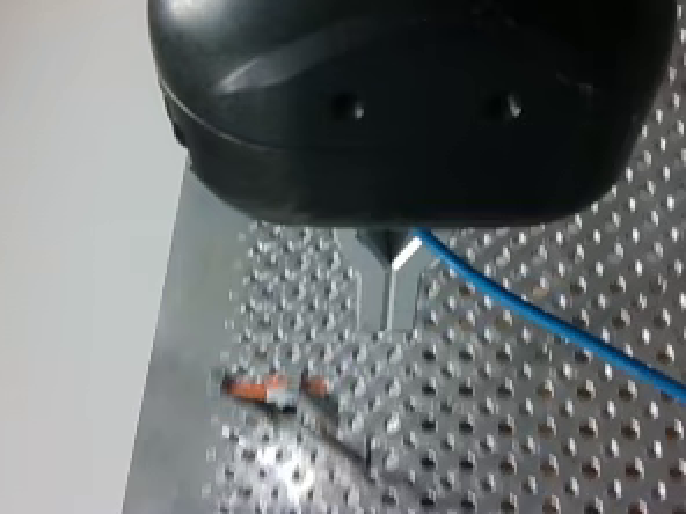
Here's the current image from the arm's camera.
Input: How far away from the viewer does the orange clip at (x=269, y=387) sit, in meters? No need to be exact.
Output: 0.41 m
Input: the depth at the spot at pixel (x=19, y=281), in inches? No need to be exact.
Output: 20 in
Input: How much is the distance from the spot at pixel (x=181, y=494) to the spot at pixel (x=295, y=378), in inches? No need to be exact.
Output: 4 in
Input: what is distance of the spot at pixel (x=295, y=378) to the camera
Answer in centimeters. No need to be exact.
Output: 41 cm
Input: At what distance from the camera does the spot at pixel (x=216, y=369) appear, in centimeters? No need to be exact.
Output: 42 cm
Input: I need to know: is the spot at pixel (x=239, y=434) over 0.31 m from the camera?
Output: yes
